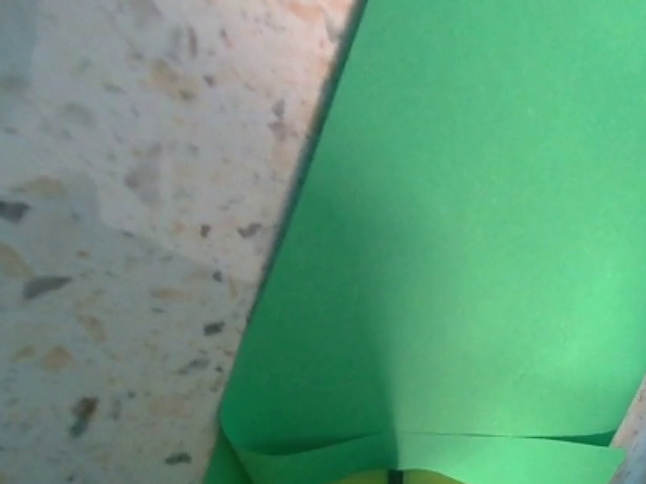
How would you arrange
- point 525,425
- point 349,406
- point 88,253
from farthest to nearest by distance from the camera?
point 525,425 → point 349,406 → point 88,253

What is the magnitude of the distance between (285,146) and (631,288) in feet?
0.259

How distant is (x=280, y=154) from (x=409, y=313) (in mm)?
30

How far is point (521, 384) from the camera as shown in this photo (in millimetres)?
102

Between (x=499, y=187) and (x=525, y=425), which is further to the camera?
(x=525, y=425)

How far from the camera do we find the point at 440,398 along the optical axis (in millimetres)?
92

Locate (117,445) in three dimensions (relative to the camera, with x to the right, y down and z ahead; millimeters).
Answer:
(-21, 21, 65)

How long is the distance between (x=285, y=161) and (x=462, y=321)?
3.9cm

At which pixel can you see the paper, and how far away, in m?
[543, 181], 0.089 m

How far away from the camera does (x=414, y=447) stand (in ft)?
0.304

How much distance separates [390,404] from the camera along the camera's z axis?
0.284 ft

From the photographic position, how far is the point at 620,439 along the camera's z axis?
0.452ft

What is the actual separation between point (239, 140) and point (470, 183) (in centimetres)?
3.4

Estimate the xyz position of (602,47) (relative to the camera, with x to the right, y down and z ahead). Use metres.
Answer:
(0.041, -0.028, 0.086)

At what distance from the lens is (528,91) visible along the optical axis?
0.082 meters

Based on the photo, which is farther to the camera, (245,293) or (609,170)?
(609,170)

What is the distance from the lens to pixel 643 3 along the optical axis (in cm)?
8.7

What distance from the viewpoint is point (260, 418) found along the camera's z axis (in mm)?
74
